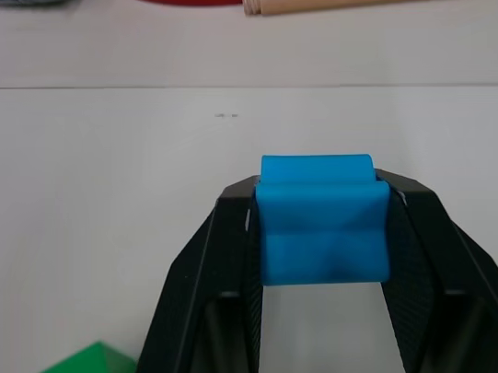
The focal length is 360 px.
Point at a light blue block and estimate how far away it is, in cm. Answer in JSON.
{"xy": [324, 230], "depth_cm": 8.1}
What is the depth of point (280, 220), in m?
0.079
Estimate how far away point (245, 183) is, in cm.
8.3
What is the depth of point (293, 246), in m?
0.080
